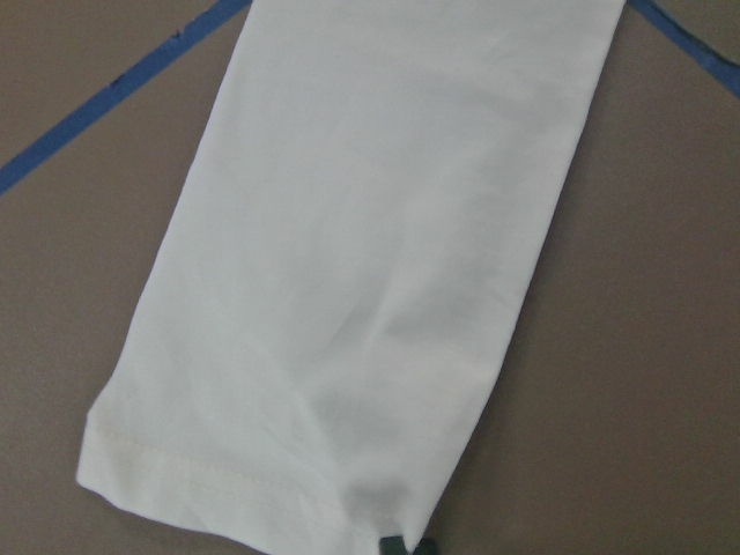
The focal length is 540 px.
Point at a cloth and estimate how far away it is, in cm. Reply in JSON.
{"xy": [289, 407], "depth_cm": 16.6}
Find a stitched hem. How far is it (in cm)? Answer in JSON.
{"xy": [150, 482], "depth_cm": 16.8}
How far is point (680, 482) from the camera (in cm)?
15.1
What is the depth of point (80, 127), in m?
0.200
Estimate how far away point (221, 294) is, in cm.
18.0
